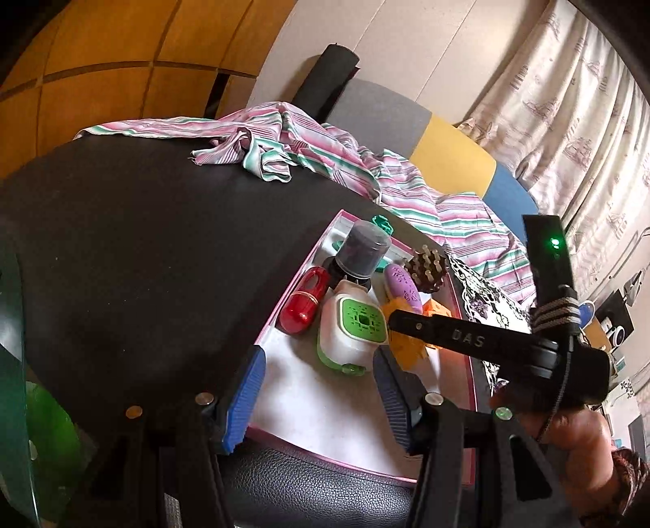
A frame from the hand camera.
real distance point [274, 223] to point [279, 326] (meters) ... 0.16
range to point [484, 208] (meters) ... 0.79
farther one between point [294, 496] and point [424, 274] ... point [424, 274]
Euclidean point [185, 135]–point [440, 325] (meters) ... 0.55
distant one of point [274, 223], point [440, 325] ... point [274, 223]
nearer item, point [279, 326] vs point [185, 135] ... point [279, 326]
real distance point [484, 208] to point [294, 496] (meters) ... 1.05
